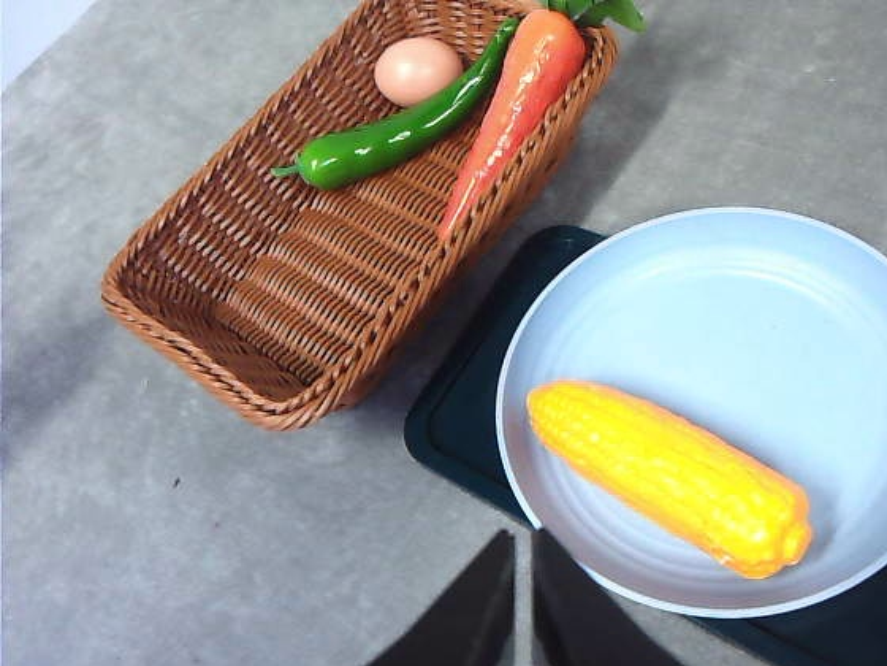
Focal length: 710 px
Which way do you tap the glossy green pepper at (333, 159), right or left in this view, to close the gap between it and the corn?
right
If air were blown at the corn from the photo's middle outward, which way would the corn be pushed, left or right?
right
Sliding the camera sideways to centre the plate at (757, 324), which way should it move, right or left?
right
If this photo were flipped left-to-right, on which side would the black tray at (881, 646) appear, left or right?
left
